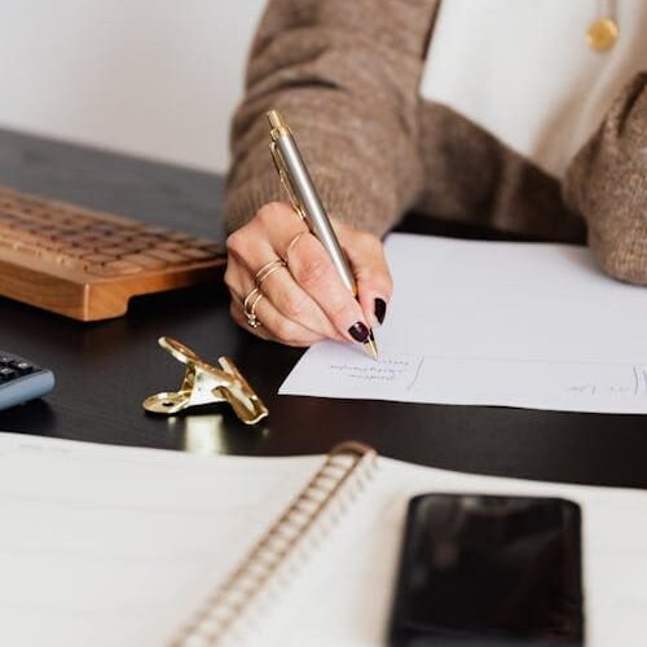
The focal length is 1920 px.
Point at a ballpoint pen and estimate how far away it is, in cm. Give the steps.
Pixel: (309, 203)
Edges: (268, 113), (377, 356)
Span in the image = sqrt((377 - 268)^2 + (356 - 113)^2) = 266 px
Real span ≈ 13.0 cm
Depth = focal length * real span / span in the image = 1920 * 13.0 / 266 = 93.8 cm
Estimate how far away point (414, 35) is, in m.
1.227
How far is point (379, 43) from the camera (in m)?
1.226
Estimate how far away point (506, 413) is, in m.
0.864
